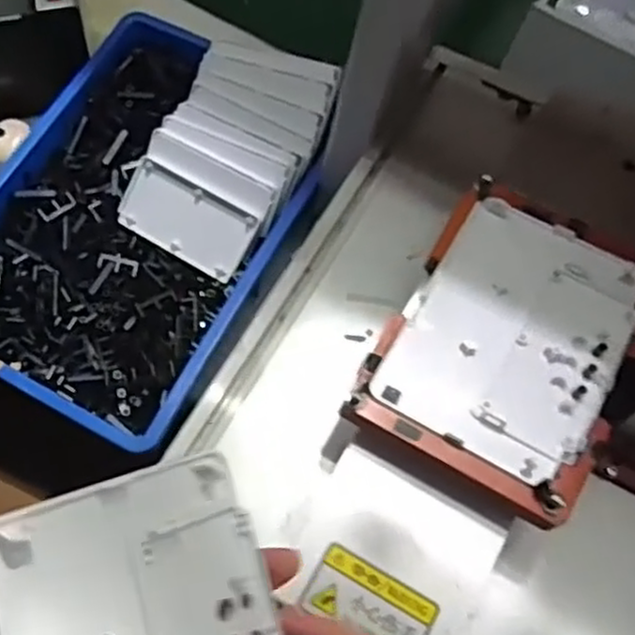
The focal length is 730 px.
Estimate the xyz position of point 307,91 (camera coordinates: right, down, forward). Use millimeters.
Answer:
(-20, -220, 760)

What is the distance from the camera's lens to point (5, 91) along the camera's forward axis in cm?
78.1

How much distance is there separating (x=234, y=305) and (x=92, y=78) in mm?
311

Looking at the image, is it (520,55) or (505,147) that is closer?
(505,147)

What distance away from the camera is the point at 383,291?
619 millimetres

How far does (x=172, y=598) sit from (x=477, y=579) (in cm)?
26.5

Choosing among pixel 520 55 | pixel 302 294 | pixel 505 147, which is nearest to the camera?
pixel 302 294

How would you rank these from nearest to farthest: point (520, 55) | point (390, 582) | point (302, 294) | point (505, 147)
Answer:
point (390, 582) < point (302, 294) < point (505, 147) < point (520, 55)

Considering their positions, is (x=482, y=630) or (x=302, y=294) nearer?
(x=482, y=630)

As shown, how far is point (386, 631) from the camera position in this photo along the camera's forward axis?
479mm

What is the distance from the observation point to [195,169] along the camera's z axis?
0.721 meters

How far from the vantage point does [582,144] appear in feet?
2.251

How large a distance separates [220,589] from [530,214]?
1.244 feet

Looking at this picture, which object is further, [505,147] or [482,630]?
[505,147]

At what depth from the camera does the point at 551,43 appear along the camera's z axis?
0.823 meters

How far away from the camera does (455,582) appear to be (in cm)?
50.2

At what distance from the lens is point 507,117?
0.716 meters

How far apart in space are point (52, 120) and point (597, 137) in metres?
0.511

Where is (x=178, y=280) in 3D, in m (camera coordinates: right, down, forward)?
(-0.143, -0.034, 0.716)

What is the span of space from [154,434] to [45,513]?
1.091ft

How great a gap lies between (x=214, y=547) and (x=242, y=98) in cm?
52.9

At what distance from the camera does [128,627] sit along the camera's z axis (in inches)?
11.54

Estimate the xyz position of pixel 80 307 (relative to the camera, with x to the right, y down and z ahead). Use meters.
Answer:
(-0.238, -0.009, 0.691)
